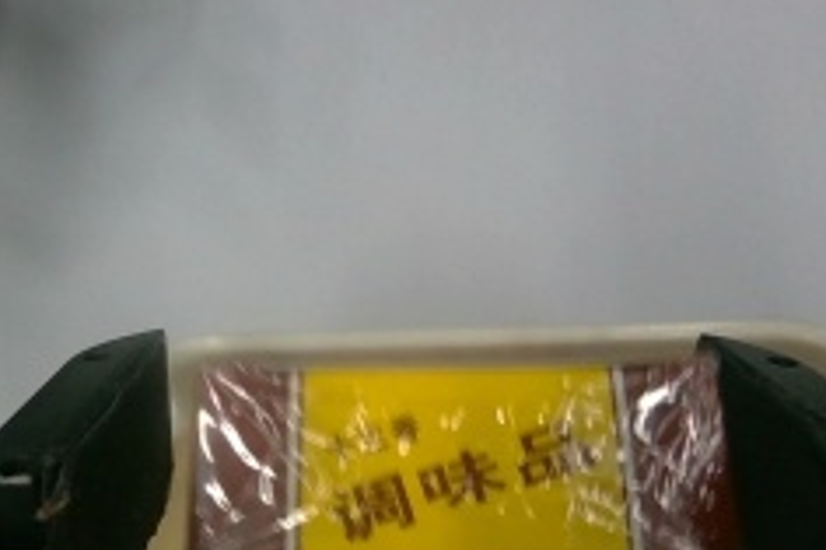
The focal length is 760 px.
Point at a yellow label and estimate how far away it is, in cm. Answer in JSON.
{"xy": [460, 471], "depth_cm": 8.2}
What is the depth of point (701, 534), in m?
0.079
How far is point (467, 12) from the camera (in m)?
0.259
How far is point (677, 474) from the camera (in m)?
0.082
